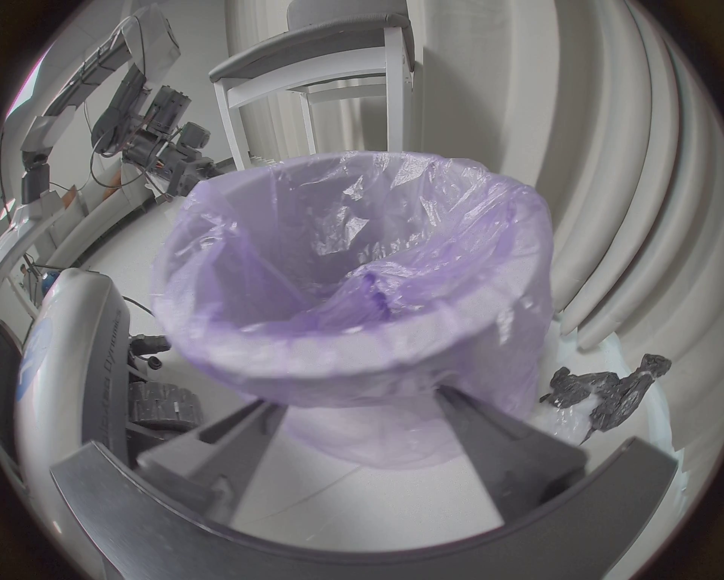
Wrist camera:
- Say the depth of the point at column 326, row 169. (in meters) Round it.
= 0.19
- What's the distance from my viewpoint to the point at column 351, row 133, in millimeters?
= 621
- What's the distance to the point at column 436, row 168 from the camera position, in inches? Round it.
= 6
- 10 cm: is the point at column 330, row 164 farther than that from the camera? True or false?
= true
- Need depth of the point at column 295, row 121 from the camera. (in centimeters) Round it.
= 76
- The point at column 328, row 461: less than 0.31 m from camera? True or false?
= true
